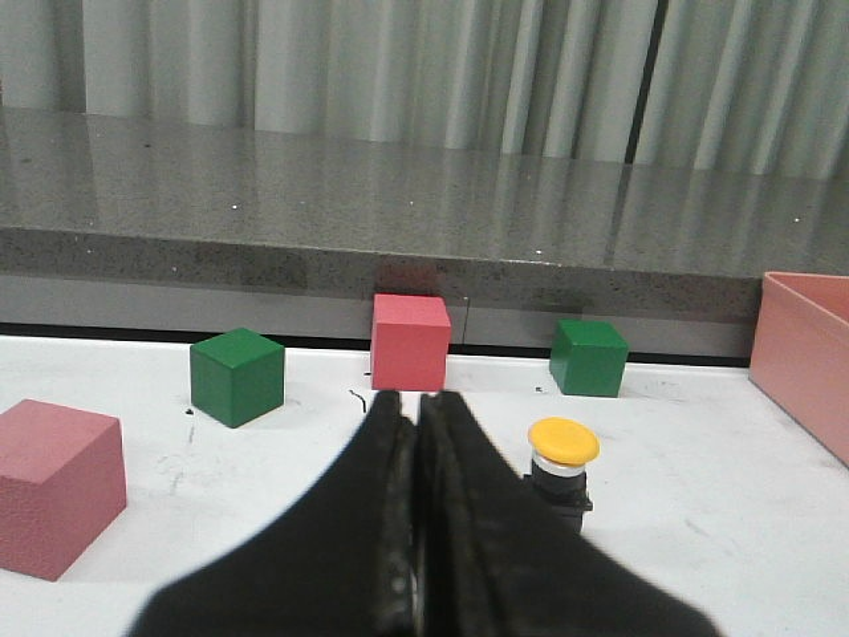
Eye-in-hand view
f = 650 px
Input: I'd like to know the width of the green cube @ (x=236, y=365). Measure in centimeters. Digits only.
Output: 6.4
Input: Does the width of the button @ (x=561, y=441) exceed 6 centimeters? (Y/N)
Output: N
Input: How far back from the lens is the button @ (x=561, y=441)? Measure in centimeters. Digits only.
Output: 35.2
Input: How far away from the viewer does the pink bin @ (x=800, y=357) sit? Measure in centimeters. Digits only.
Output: 53.7
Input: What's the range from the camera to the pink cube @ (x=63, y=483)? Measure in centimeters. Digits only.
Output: 32.0
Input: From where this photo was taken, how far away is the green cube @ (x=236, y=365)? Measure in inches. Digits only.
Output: 17.6
